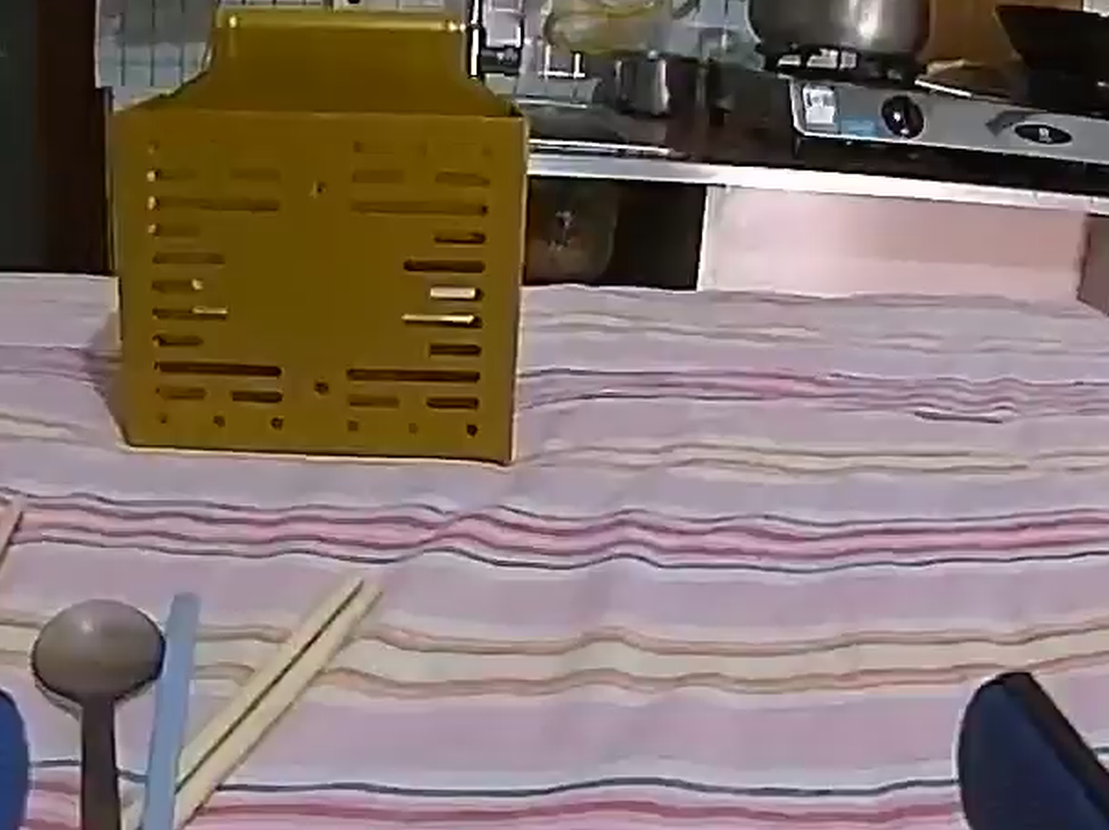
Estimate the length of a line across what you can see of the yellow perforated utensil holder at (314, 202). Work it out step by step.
Actual size: about 15.0 cm
Edge pixels: (115, 223), (522, 238)
Size in pixels = sqrt((522 - 115)^2 + (238 - 223)^2) = 407 px
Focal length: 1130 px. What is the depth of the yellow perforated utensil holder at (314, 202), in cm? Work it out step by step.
Distance = focal length * actual size / size in pixels = 1130 * 15.0 / 407 = 41.6 cm
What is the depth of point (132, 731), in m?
0.254
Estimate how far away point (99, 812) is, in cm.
22.3
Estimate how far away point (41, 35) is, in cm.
164.5
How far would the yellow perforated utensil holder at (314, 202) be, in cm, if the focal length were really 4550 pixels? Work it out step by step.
Distance = focal length * actual size / size in pixels = 4550 * 15.0 / 407 = 167.7 cm
